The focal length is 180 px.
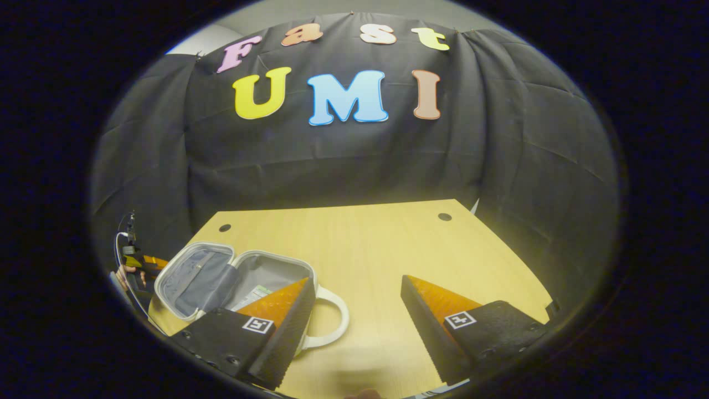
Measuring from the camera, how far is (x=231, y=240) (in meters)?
0.484

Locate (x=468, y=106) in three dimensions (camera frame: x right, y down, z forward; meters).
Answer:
(0.528, -0.523, 0.569)

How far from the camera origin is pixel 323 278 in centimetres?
37.7

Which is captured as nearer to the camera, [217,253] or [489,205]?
[217,253]

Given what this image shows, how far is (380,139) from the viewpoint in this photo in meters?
0.682

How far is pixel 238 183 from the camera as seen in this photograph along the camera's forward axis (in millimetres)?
728

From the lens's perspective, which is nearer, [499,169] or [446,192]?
[499,169]

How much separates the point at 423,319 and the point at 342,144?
0.714m

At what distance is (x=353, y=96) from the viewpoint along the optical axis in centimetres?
59.0

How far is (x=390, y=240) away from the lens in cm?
49.5

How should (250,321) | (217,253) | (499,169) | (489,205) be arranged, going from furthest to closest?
(489,205)
(499,169)
(217,253)
(250,321)

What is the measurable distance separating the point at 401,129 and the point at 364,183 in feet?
1.036

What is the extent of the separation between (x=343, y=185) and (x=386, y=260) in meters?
0.452

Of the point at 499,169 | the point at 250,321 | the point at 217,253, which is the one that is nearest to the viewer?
the point at 250,321

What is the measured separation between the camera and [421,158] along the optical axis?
724 millimetres

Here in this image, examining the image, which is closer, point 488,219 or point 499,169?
point 499,169

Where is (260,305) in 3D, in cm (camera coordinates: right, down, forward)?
(-6.4, 7.6, 8.7)

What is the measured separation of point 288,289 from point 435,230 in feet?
1.678

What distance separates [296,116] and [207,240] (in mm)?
669

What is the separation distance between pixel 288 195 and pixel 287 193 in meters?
0.013

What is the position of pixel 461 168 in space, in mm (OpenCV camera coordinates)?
(509, -199, 723)

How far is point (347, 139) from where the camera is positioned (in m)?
0.678

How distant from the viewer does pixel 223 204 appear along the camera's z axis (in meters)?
0.765
